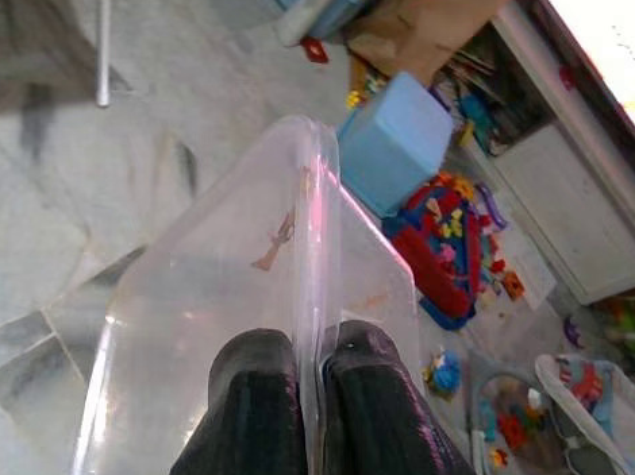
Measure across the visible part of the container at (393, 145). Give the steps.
Actual span ≈ 22.1 cm
Edge pixels: (357, 109), (427, 179)
Apparent span = √((427 - 357)² + (179 - 109)²) = 99 px
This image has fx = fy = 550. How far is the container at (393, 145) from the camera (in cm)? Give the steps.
Depth = focal length × actual span / apparent span = 550 × 22.1 / 99 = 122.8 cm
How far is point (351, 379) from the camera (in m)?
0.074
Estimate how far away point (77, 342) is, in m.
0.836
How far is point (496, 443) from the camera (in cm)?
127.9
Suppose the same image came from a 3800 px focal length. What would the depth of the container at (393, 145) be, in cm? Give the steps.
Depth = focal length × actual span / apparent span = 3800 × 22.1 / 99 = 848.3 cm
